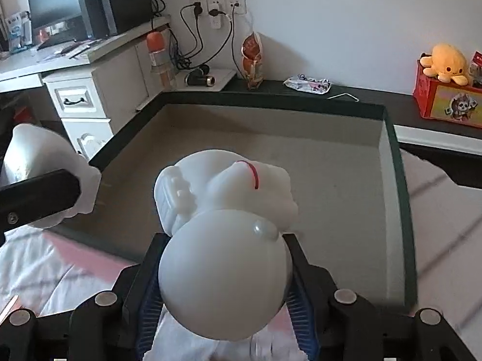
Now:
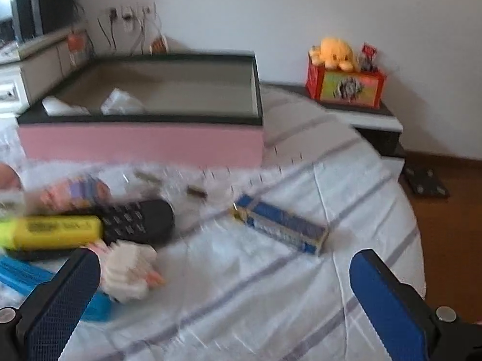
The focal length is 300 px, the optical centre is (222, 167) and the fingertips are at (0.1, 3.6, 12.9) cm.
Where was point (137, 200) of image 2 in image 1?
out of view
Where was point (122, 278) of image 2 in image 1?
out of view
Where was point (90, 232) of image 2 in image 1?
out of view
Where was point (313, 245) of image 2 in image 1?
out of view
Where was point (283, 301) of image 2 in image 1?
out of view
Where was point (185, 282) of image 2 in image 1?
out of view
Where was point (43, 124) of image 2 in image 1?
[80, 246]
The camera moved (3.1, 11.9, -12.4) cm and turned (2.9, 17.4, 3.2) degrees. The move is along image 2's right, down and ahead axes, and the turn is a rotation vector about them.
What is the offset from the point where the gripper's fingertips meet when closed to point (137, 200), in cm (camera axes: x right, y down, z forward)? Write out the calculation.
Match in image 1: out of view, so can't triangulate
Depth ~ 24.1 cm
Right of the camera ~ -7.0 cm
Down from the camera ~ 2.7 cm
Offset = (right, down, depth) - fingertips = (-7.0, 2.7, 24.1) - (0.1, 3.6, 12.9) = (-7.1, -0.9, 11.2) cm
Between the fingers? no
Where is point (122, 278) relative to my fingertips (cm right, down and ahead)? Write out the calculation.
Match in image 1: out of view, so can't triangulate
Depth ~ 16.6 cm
Right of the camera ~ -6.1 cm
Down from the camera ~ 6.8 cm
Offset = (right, down, depth) - fingertips = (-6.1, 6.8, 16.6) - (0.1, 3.6, 12.9) = (-6.2, 3.2, 3.7) cm
Between the fingers? no
